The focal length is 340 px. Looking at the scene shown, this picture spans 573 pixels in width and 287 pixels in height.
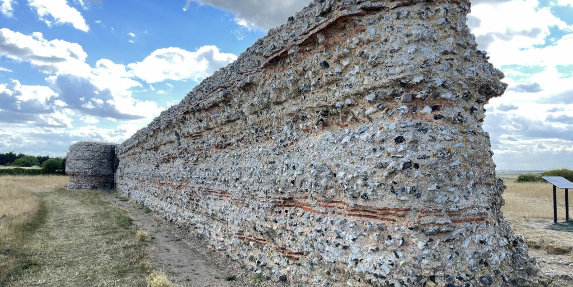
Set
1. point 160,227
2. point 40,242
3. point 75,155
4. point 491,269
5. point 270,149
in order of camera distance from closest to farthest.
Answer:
point 491,269 < point 270,149 < point 40,242 < point 160,227 < point 75,155

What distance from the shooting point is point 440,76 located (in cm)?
355

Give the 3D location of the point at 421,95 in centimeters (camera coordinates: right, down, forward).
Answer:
(140, -50, 352)

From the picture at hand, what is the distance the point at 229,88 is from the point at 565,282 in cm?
635

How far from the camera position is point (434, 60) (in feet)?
11.7

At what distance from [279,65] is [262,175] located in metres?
1.84

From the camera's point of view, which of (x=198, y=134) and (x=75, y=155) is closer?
(x=198, y=134)

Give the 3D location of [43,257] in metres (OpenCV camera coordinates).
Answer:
(-4.80, 2.24, 6.71)

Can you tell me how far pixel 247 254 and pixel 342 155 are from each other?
2925 millimetres

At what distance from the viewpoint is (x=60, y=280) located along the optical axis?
18.0ft

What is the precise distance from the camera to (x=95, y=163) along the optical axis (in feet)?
76.4

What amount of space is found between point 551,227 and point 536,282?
791cm

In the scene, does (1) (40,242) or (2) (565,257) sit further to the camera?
(1) (40,242)

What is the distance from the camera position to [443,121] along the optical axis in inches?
137

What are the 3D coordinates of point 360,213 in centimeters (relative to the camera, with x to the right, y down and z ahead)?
(82, 77, 376)

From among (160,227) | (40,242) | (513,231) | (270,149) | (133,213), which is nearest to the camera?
(513,231)

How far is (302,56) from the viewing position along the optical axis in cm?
500

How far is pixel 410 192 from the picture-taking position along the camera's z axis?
3.34m

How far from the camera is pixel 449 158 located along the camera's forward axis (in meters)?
3.39

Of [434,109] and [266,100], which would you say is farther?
[266,100]

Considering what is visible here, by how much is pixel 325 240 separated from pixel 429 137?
1740 millimetres

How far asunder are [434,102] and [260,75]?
330 cm

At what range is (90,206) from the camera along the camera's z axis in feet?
47.0
